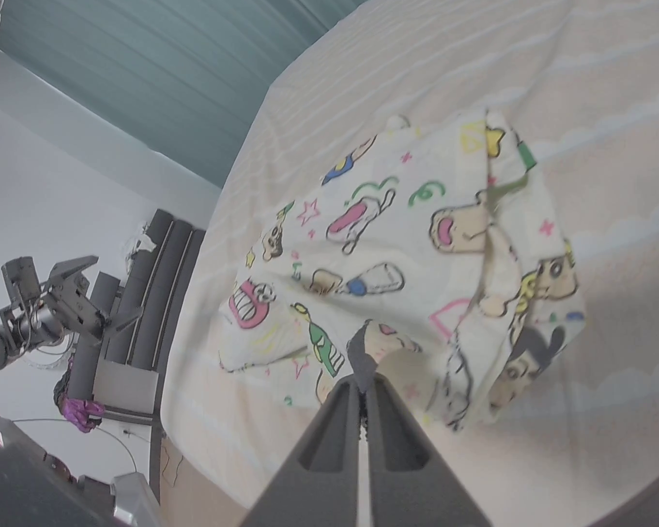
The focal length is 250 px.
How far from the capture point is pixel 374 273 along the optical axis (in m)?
0.14

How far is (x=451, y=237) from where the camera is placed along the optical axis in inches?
4.31

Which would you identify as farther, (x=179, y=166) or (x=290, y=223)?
(x=179, y=166)

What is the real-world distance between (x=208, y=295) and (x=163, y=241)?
68.62 inches

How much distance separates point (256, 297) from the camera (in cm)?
19.7

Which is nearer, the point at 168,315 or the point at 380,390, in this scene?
the point at 380,390

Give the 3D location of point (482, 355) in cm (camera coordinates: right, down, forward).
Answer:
(6.4, 4.0, 9.2)

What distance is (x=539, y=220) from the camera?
10.0 cm

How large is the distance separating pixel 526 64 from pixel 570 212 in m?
0.17

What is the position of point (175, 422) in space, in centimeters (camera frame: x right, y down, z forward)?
(-28.6, 29.0, 38.1)

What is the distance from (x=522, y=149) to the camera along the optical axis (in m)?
0.11

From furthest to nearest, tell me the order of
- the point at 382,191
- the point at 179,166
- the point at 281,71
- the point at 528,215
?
the point at 179,166 > the point at 281,71 > the point at 382,191 > the point at 528,215

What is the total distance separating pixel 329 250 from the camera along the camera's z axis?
17.8 cm

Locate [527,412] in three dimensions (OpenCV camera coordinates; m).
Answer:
(0.090, 0.072, 0.087)

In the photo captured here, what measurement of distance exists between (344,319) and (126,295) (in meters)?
2.02

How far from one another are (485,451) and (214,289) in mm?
455

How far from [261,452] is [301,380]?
0.11 m

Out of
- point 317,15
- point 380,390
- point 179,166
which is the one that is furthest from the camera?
point 179,166

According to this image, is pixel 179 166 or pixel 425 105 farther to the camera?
pixel 179 166

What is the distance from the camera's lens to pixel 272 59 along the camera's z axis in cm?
124.9

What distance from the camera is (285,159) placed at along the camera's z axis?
437 millimetres

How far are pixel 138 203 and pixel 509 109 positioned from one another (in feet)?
7.64

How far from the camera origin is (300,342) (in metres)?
0.18
